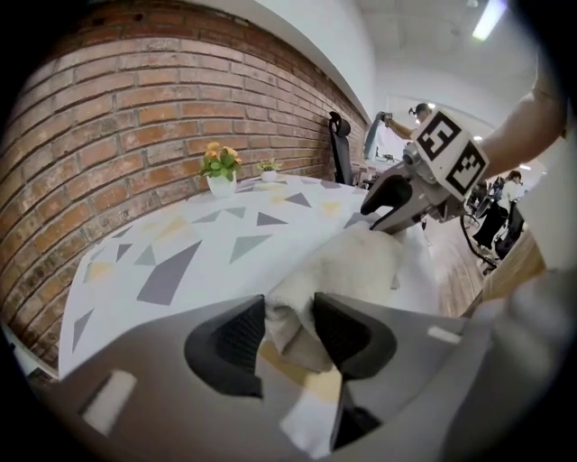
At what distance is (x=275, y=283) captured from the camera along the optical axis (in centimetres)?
14.0

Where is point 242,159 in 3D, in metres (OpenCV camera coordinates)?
(-0.191, -0.276, 0.480)

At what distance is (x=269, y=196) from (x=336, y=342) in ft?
1.149

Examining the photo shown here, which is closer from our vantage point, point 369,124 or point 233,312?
point 233,312

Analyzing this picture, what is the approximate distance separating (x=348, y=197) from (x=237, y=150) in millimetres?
430

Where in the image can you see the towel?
(352, 266)

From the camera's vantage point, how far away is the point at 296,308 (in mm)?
96

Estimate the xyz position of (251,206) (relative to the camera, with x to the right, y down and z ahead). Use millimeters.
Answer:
(-91, -55, 311)

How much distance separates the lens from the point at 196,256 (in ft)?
0.555

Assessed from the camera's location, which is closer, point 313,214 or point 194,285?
point 194,285

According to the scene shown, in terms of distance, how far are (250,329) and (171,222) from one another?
12.29 inches

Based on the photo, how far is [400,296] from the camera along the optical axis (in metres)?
0.117

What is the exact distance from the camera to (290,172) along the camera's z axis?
0.749m

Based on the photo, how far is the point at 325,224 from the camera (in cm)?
24.4

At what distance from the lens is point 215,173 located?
298 mm

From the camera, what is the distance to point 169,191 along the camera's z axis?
317 mm

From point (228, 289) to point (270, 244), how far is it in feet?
0.283

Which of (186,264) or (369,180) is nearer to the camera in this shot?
(186,264)
